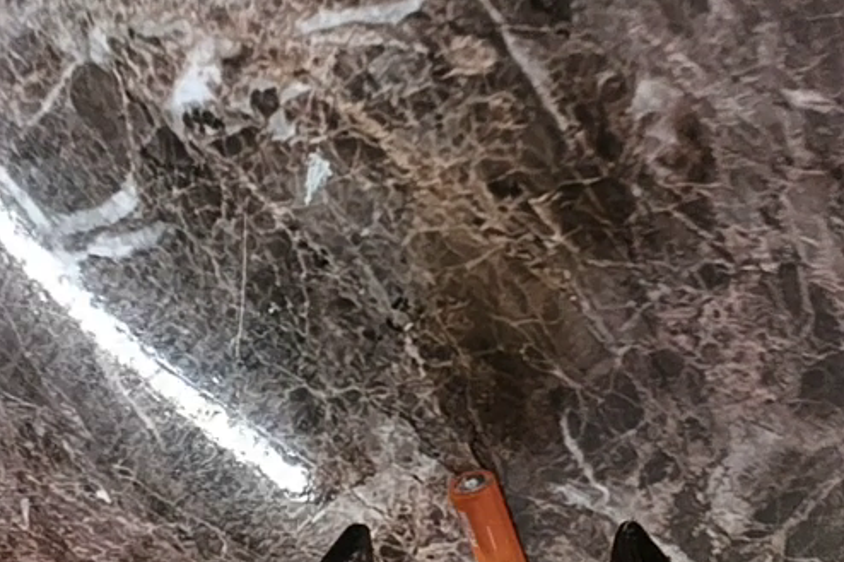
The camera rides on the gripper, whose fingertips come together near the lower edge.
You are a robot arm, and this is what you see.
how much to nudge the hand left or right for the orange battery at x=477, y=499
left 0.003 m
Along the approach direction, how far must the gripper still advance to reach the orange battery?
0.018 m
